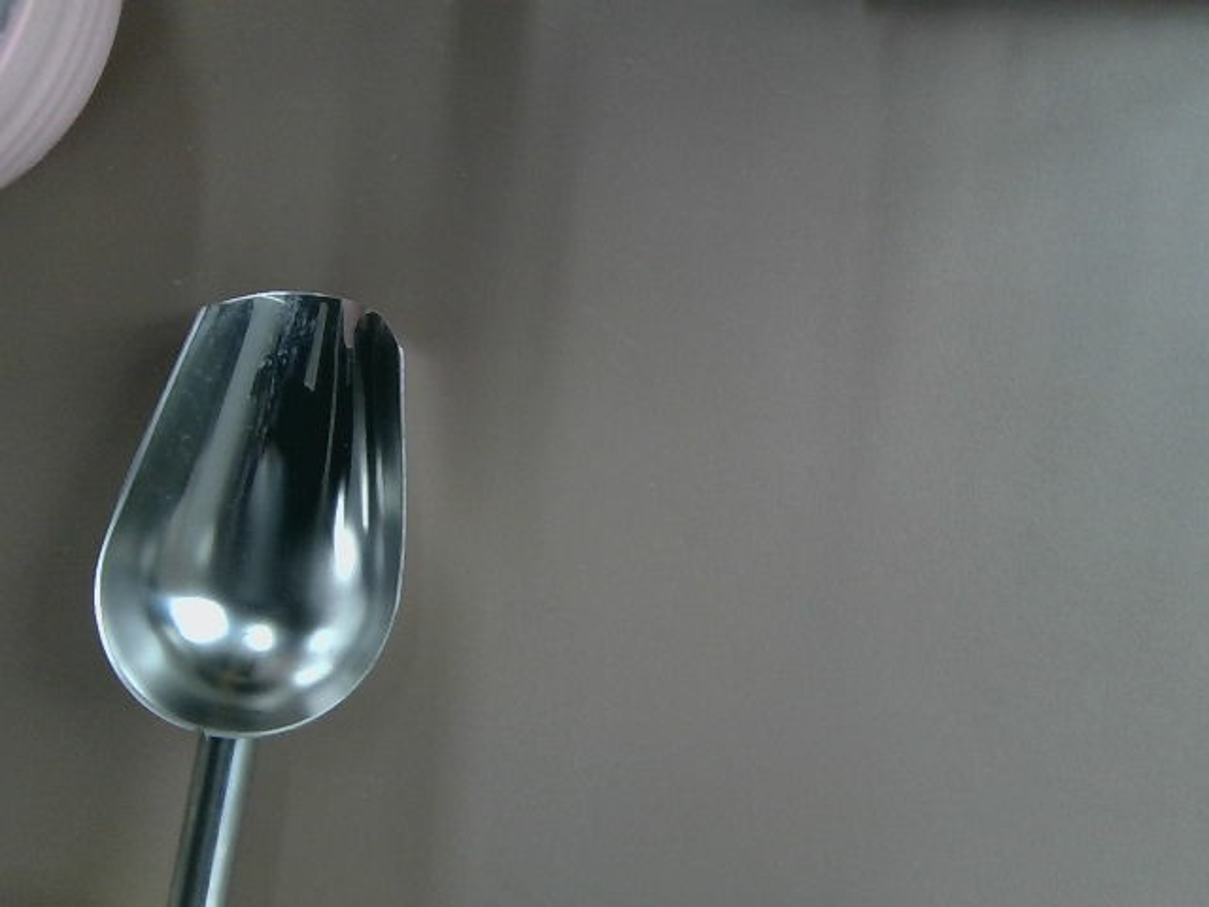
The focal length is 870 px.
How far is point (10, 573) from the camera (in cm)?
32.4
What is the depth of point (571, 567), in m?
0.328
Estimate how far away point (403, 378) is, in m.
0.319
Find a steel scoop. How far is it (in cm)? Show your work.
Pixel: (255, 531)
Endpoints: (102, 547), (381, 647)
Apparent size = √((381 − 102)² + (647 − 547)²) = 296 px
Physical size ≈ 9.7 cm
Distance = focal length × physical size ÷ apparent size = 870 × 9.7 ÷ 296 = 28.5 cm
